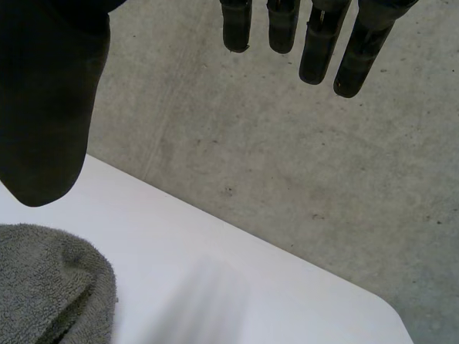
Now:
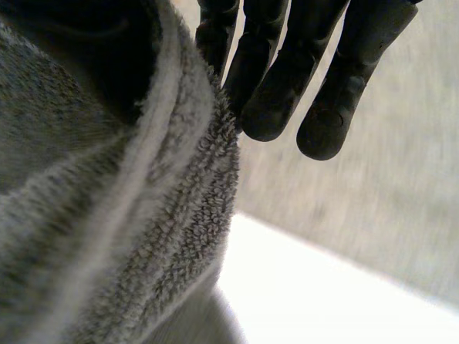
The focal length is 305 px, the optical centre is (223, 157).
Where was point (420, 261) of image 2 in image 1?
[302, 229]
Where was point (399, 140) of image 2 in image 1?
[293, 134]
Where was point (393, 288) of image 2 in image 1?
[281, 250]
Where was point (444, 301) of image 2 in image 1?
[316, 259]
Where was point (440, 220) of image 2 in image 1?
[319, 198]
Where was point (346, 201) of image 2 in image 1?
[250, 182]
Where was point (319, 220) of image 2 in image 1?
[229, 196]
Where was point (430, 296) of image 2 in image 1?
[307, 255]
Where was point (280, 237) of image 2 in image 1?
[195, 211]
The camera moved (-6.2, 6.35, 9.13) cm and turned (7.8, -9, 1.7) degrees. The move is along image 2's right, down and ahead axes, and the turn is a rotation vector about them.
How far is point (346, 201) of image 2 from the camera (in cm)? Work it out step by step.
Same point in image 1: (250, 182)
Lens distortion: small
Without the rotation = (250, 182) rotated by (-7.8, 9, -1.7) degrees = (302, 224)
Parallax in x = 302 - 346 = -44 px
Pixels from centre = 302 - 223 = 79 px
Depth = (focal length * move right - pixels from centre * move ahead) / parallax = (305 * (-6.2) - 79 * 9.13) / (-44) = (-1891 - 721.27) / (-44) = -2612.27 / (-44) = 59.4 cm
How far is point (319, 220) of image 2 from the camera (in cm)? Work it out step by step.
Same point in image 1: (229, 196)
Lens distortion: small
Without the rotation = (229, 196) rotated by (-7.8, 9, -1.7) degrees = (280, 239)
Parallax in x = 280 - 319 = -39 px
Pixels from centre = 280 - 223 = 57 px
Depth = (focal length * move right - pixels from centre * move ahead) / parallax = (305 * (-6.2) - 57 * 9.13) / (-39) = (-1891 - 520.41) / (-39) = -2411.41 / (-39) = 61.8 cm
